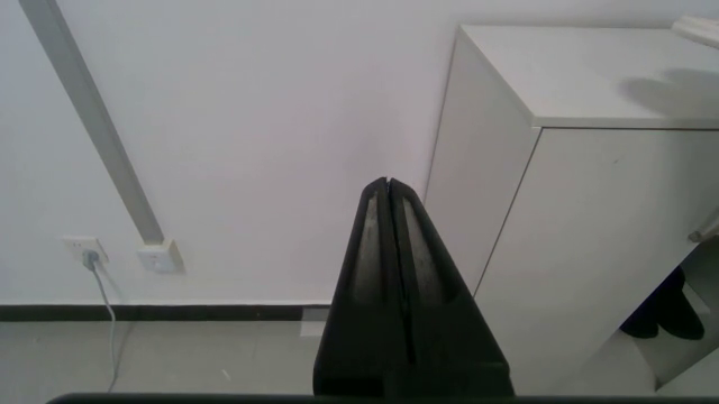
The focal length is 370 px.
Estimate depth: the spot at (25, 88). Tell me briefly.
From the viewpoint of this photo, the spot at (25, 88) is 65.3 centimeters away.
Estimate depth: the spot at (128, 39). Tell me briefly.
From the viewpoint of this photo, the spot at (128, 39) is 60.2 centimeters away.
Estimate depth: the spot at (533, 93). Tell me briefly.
From the viewpoint of this photo, the spot at (533, 93) is 38.3 centimeters away.
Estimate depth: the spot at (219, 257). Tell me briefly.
From the viewpoint of this photo, the spot at (219, 257) is 94.9 centimeters away.
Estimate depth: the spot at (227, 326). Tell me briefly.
From the viewpoint of this photo, the spot at (227, 326) is 111.0 centimeters away.
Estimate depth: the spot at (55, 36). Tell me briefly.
From the viewpoint of this photo, the spot at (55, 36) is 58.8 centimeters away.
